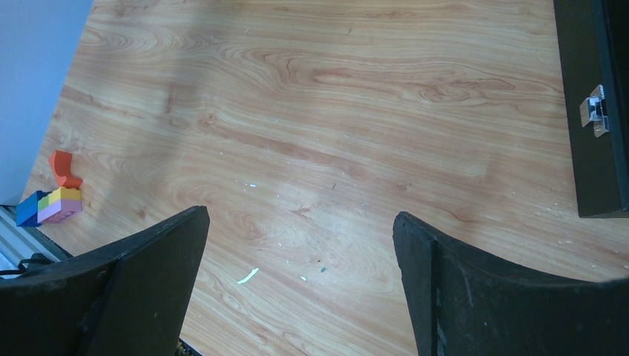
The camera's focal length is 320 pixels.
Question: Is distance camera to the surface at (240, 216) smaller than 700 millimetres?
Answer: Yes

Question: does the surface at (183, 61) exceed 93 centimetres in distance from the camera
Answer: No

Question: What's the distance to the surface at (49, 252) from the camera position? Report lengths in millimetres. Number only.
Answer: 547

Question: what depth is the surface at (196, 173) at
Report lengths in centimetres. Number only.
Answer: 43.2

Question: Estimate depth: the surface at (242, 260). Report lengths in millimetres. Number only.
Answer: 376

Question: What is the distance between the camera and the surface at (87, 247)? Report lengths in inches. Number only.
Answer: 19.9

